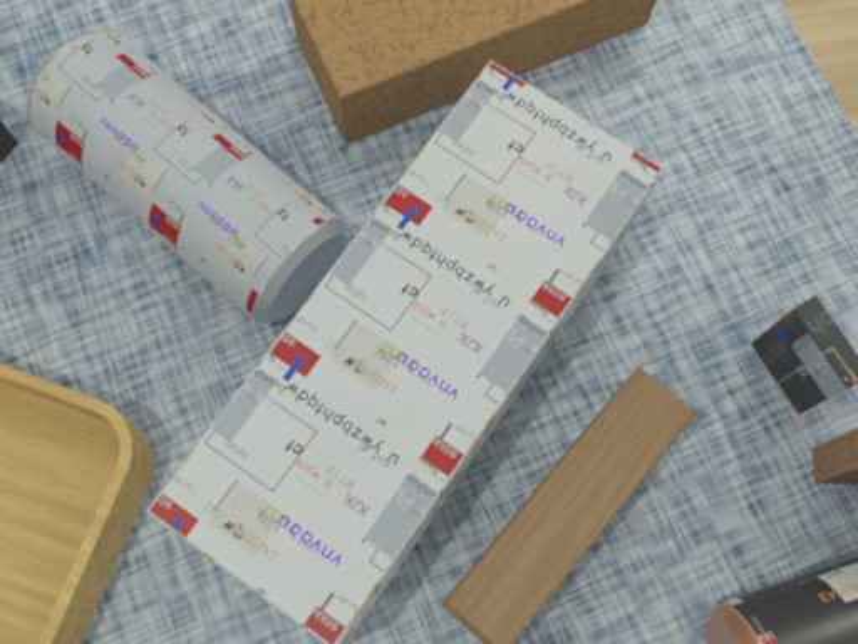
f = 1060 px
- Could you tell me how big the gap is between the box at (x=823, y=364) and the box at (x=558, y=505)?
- 52 mm
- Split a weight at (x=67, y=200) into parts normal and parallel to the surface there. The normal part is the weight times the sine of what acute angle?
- 90 degrees
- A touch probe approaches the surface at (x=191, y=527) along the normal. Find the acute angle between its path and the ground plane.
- 89 degrees
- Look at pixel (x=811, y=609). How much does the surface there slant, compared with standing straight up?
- 46 degrees
